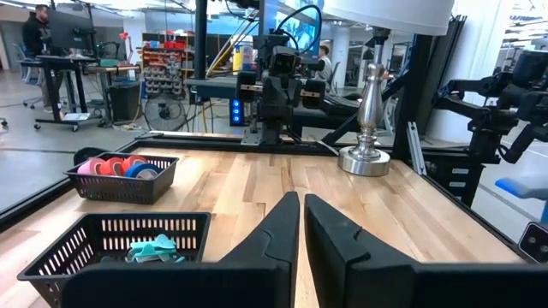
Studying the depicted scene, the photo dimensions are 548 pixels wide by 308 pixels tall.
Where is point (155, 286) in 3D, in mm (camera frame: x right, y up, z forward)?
(-16, -17, 36)

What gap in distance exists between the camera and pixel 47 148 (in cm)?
250.7

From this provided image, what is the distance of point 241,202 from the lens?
0.387m

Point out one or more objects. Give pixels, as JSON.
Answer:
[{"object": "blue roll", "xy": [140, 171]}]

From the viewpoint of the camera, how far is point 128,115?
3.269 m

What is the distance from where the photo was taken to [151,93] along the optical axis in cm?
320.8

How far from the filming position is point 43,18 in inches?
106.53

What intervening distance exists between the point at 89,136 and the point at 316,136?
295.6 cm

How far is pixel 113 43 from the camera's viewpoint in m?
3.121

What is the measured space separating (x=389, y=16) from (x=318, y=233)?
1.557 feet

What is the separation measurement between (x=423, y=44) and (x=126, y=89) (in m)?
3.299

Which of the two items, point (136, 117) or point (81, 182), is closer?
point (81, 182)

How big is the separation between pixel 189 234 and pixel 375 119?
1.271ft

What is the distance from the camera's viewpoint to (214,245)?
31.0 cm

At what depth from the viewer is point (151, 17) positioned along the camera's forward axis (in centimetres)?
308.1

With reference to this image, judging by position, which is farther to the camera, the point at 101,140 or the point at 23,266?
the point at 101,140

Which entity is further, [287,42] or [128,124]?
[128,124]

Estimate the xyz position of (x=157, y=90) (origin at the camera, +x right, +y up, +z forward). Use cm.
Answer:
(-138.2, 76.6, 319.4)
